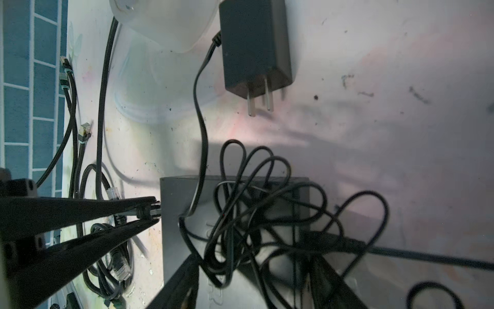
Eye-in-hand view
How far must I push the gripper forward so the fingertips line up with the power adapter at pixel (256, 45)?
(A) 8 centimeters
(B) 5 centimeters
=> B
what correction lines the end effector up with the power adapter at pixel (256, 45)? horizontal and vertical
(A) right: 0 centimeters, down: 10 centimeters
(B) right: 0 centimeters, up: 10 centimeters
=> B
